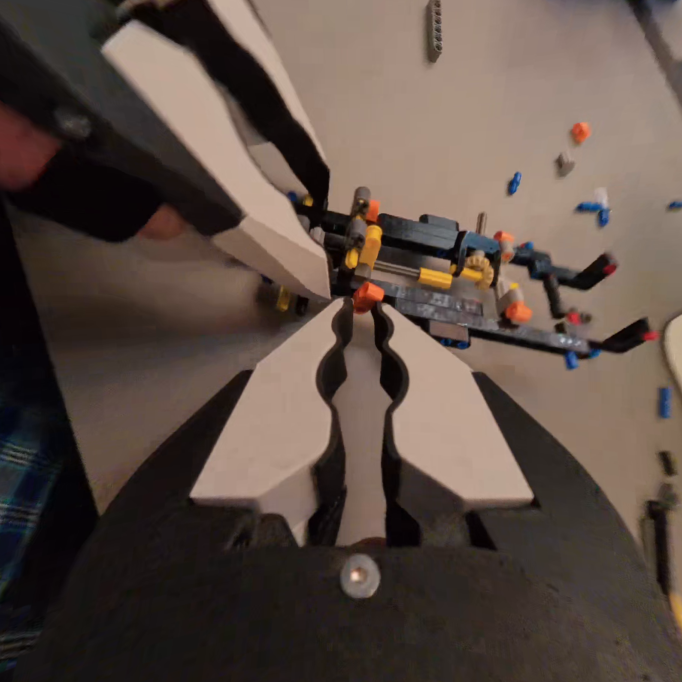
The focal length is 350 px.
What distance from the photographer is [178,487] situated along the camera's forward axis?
2.65 inches

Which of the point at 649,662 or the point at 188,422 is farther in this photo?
the point at 188,422

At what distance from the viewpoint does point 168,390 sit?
0.14 meters

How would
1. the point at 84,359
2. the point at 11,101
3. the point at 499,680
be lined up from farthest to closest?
the point at 84,359, the point at 11,101, the point at 499,680

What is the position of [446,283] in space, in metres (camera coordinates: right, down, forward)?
(0.052, -0.028, 0.166)

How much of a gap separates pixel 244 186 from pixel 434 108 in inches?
7.76

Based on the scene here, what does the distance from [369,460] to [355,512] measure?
23 mm

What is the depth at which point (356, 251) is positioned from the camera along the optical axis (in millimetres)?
146

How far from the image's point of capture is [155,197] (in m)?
0.09

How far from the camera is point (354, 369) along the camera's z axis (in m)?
0.17

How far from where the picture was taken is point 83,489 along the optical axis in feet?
0.50

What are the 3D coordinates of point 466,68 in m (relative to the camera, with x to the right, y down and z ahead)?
(0.094, -0.203, 0.248)

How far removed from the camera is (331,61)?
209mm

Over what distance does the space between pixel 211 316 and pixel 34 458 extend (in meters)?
0.09

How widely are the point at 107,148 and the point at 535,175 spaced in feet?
0.90

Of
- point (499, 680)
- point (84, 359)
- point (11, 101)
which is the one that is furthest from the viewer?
point (84, 359)

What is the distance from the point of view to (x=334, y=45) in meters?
0.21

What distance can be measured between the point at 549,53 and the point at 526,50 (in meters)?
0.03

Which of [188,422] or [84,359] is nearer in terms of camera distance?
[188,422]

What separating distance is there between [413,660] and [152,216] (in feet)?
0.37

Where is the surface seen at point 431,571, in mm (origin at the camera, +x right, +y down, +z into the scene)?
(13, 33, 50)

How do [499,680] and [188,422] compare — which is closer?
[499,680]

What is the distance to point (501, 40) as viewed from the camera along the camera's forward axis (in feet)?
0.89
